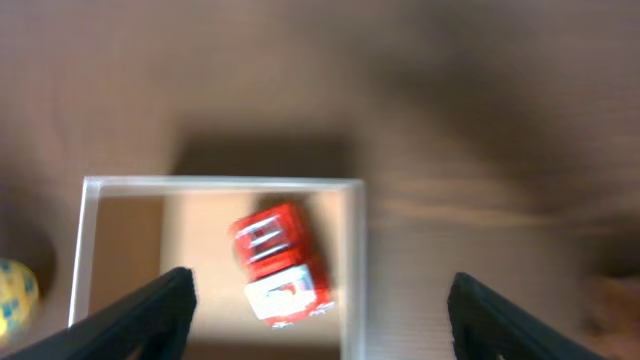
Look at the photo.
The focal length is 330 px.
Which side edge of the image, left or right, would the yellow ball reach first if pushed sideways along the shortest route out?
Left
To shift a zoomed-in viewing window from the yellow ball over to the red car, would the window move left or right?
Right
